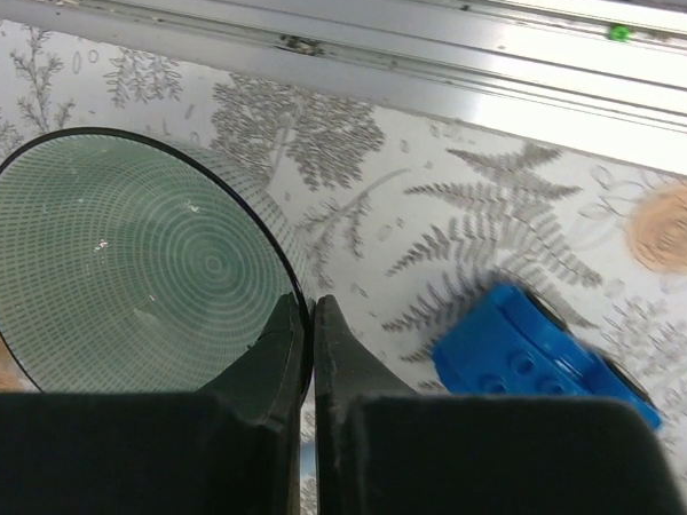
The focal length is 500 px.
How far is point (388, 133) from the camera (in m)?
0.240
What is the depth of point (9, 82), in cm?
28.6
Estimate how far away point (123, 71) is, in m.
0.267
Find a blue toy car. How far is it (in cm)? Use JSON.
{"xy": [512, 351], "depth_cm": 21.0}
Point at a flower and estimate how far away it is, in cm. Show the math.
Pixel: (680, 223)
Opposite edges: (679, 182), (679, 272)
Apparent size = 272 - 182 = 90 px
True size ≈ 4.1 cm
Distance from the camera = focal length × true size / apparent size = 500 × 4.1 / 90 = 22.8 cm
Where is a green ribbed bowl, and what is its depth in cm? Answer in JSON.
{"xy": [141, 254], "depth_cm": 18.6}
